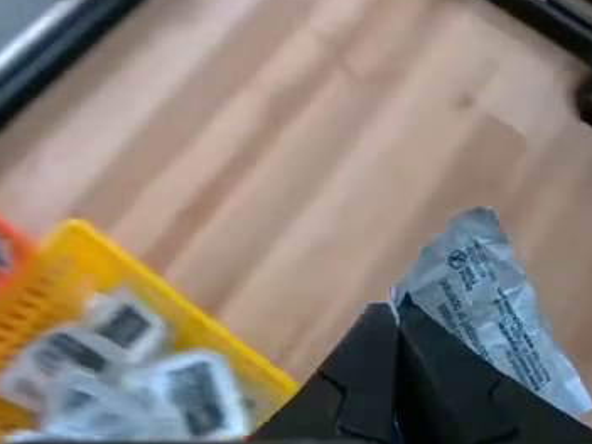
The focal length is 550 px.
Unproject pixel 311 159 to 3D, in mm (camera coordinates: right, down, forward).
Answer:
(11, -42, 374)

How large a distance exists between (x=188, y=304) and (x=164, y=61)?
19.7 cm

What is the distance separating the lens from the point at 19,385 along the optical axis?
0.303 metres

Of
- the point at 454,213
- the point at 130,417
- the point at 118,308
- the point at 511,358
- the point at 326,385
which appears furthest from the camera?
the point at 454,213

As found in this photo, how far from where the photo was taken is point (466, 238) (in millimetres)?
102

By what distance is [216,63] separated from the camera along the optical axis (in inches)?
15.62

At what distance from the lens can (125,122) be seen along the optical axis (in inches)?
14.83

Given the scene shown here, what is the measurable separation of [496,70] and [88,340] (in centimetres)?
33.7

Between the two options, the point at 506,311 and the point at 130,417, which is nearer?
the point at 506,311

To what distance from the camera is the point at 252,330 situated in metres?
0.332

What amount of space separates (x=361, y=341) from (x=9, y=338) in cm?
26.8

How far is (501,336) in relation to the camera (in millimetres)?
100

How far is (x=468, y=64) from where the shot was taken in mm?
408

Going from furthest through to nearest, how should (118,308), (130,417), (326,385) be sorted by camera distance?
1. (118,308)
2. (130,417)
3. (326,385)

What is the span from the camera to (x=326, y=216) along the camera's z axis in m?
0.359

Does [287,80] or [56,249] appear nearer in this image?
[56,249]

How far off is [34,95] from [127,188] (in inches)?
3.65

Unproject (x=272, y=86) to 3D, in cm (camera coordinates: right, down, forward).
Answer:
(-1.6, -9.5, 39.3)

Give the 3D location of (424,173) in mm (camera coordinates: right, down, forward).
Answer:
(89, -34, 374)

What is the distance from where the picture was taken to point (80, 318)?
1.054ft

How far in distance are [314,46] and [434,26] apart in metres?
0.096

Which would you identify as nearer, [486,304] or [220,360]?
[486,304]

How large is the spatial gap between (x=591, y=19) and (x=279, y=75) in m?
0.249
